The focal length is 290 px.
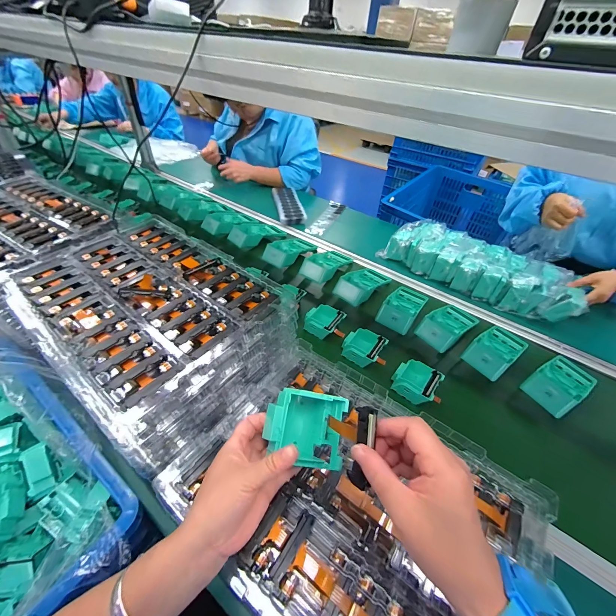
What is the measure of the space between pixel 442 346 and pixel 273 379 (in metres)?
0.402

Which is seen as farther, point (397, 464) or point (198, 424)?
point (198, 424)

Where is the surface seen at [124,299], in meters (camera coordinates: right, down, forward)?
(-0.269, -0.012, 0.419)

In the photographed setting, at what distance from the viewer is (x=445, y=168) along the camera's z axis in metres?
1.604

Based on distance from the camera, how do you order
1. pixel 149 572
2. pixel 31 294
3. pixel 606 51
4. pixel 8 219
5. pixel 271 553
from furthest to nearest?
pixel 8 219 → pixel 31 294 → pixel 271 553 → pixel 149 572 → pixel 606 51

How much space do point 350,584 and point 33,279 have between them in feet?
1.921

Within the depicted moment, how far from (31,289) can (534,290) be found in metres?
1.040

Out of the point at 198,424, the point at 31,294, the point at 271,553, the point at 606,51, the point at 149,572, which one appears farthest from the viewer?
the point at 31,294

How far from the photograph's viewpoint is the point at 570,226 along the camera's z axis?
0.809 meters

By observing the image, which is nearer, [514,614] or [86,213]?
[514,614]

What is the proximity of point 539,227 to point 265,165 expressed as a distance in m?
1.098

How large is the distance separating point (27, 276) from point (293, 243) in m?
0.664

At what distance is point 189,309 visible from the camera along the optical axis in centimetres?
40.8

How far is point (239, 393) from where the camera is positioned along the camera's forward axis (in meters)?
0.416

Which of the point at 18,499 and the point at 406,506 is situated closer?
the point at 406,506

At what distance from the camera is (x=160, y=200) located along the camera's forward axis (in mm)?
1059

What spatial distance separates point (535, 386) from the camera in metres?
0.574

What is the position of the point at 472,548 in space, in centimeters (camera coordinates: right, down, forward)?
(11.1, 16.2, 19.4)

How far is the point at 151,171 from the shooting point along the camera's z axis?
4.356ft

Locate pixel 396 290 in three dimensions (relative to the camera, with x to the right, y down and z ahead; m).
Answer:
(0.245, -0.047, 0.796)

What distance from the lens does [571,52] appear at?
0.639 ft

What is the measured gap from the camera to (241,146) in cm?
131.1

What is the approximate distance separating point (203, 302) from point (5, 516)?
379 mm
